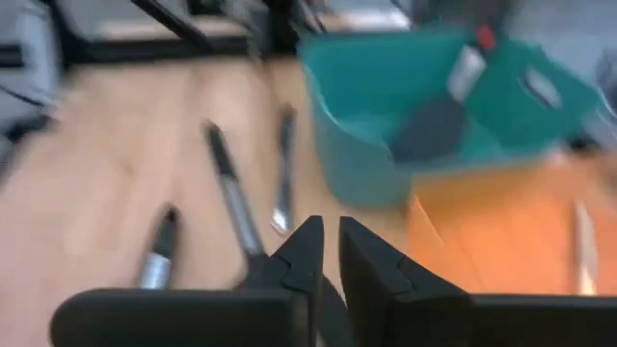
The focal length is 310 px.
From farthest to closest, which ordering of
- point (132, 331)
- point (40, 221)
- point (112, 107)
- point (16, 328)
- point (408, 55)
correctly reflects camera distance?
point (112, 107) → point (408, 55) → point (40, 221) → point (16, 328) → point (132, 331)

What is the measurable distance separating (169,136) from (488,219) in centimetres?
41.3

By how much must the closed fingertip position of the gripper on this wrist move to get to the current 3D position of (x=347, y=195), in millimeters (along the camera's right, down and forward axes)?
(34, 3, 221)

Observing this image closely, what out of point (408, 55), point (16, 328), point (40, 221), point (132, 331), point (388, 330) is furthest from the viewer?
point (408, 55)

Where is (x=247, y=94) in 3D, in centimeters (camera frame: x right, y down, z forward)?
(-9.4, -13.0, 50.5)

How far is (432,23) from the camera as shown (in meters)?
0.458

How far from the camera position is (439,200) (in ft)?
1.019

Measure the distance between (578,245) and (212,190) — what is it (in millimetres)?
397

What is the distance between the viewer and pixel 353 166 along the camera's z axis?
0.282 meters

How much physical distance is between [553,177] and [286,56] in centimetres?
45.6

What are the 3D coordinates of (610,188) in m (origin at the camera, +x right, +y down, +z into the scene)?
(0.340, 0.015, 0.344)

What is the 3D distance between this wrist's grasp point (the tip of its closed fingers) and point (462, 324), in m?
0.070

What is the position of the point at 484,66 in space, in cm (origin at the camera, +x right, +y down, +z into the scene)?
(23.6, -14.3, 40.8)

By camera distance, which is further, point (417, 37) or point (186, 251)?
point (417, 37)

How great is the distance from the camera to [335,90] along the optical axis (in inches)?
15.98

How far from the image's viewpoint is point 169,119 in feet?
1.497

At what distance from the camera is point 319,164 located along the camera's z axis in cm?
39.7

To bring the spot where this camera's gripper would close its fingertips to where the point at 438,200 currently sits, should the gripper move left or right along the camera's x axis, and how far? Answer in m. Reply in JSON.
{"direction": "right", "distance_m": 0.121}

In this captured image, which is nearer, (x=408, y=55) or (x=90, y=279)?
(x=90, y=279)

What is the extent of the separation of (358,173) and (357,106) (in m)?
0.173

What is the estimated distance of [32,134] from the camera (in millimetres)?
427

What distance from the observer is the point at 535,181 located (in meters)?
0.320

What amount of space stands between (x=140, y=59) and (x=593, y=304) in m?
0.668

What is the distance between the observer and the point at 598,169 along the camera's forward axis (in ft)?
1.087

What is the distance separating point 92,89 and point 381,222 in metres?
0.504

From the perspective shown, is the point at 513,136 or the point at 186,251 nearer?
the point at 186,251

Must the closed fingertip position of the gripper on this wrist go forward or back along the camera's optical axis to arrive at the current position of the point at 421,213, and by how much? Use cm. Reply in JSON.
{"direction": "forward", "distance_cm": 15.3}
